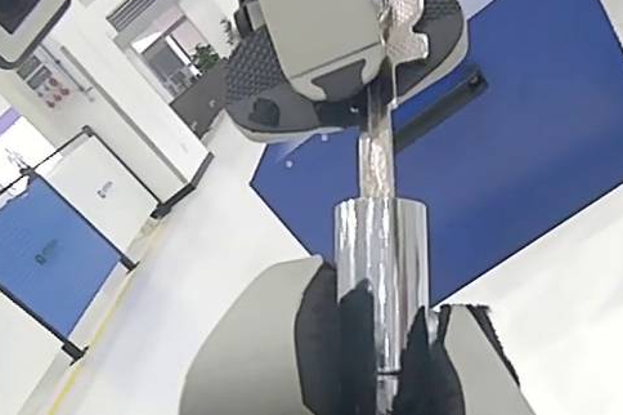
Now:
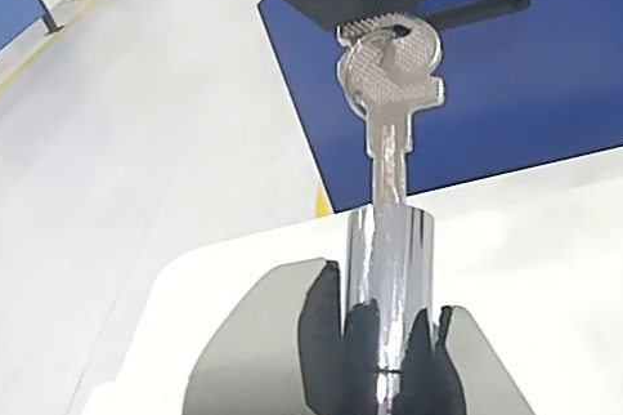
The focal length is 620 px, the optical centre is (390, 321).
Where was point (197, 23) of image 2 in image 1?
[246, 218]
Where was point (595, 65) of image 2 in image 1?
[573, 113]
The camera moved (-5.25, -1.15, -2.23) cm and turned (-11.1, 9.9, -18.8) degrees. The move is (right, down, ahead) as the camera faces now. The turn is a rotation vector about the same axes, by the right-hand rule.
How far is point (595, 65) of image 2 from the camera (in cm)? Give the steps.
In image 1: (573, 113)
Lens distortion: small
Without the rotation = (573, 113) rotated by (11.1, -9.9, 18.8) degrees = (550, 41)
Disparity in x = 550 - 595 = -45 px
Pixels from centre = 550 - 390 = 160 px
Depth = (focal length * move right - pixels from centre * move ahead) / disparity = (620 * (-5.25) - 160 * (-2.23)) / (-45) = (-3255 - (-356.8)) / (-45) = -2898.2 / (-45) = 64.4 cm
